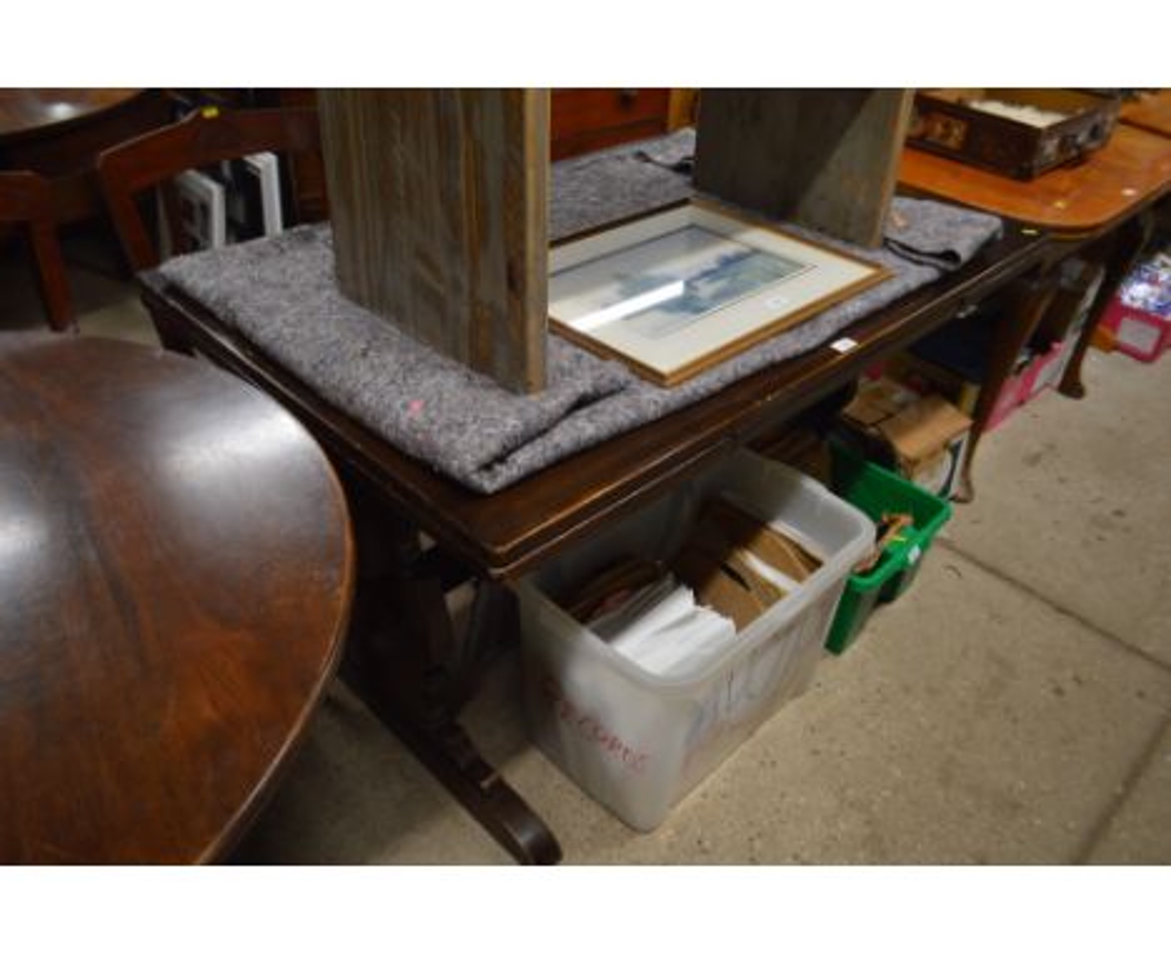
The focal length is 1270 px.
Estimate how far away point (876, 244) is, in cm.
200.8
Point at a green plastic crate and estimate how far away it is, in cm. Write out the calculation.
Pixel: (897, 554)
Endpoints: (841, 651), (892, 474)
Size in the image = sqrt((892 - 841)**2 + (651 - 474)**2) = 184 px
Real size ~ 34.1 cm
Distance = focal length * real size / size in the image = 1270 * 34.1 / 184 = 235.4 cm
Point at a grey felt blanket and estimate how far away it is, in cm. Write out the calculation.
Pixel: (581, 381)
Endpoints: (176, 284), (994, 231)
Size in the image = sqrt((994 - 176)**2 + (284 - 231)**2) = 820 px
Real size ~ 107.3 cm
Distance = focal length * real size / size in the image = 1270 * 107.3 / 820 = 166.2 cm
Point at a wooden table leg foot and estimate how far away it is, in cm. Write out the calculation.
Pixel: (464, 774)
Endpoints: (349, 666), (556, 862)
Size in the image = sqrt((556 - 349)**2 + (862 - 666)**2) = 285 px
Real size ~ 44.0 cm
Distance = focal length * real size / size in the image = 1270 * 44.0 / 285 = 196.1 cm
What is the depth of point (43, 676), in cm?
123.5
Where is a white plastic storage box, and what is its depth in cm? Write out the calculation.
Pixel: (709, 701)
Endpoints: (564, 767), (829, 491)
Size in the image = sqrt((829 - 564)**2 + (767 - 491)**2) = 383 px
Real size ~ 58.2 cm
Distance = focal length * real size / size in the image = 1270 * 58.2 / 383 = 193.0 cm
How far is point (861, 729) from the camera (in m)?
2.19
